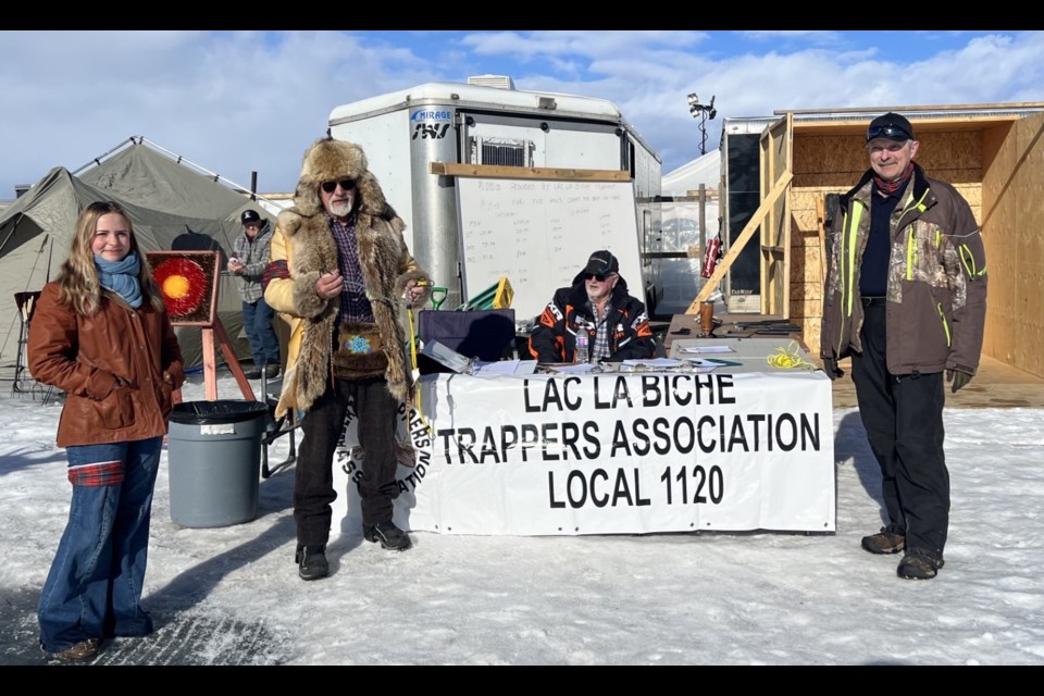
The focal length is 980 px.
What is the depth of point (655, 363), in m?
5.383
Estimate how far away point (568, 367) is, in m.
5.348
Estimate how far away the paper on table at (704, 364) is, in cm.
530.9
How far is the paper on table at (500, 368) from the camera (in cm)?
538.3
